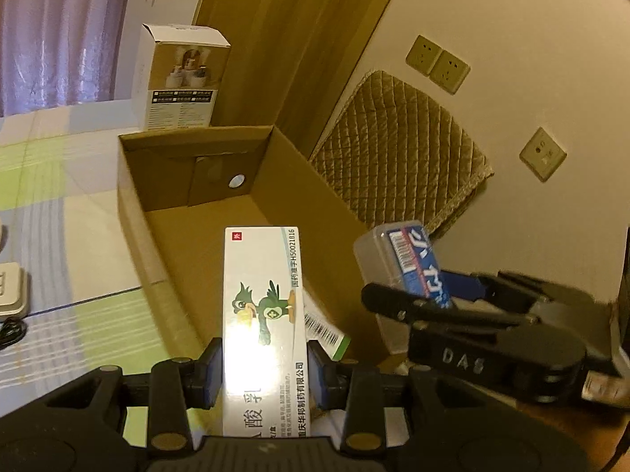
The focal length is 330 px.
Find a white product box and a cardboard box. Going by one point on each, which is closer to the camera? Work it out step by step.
White product box: pixel (264, 315), depth ≈ 15.0 cm
Cardboard box: pixel (180, 67), depth ≈ 45.5 cm
Comparison: 15.0 < 45.5
Closer to the camera: white product box
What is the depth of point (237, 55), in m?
0.64
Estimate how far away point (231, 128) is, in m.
0.39
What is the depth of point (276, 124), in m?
0.88
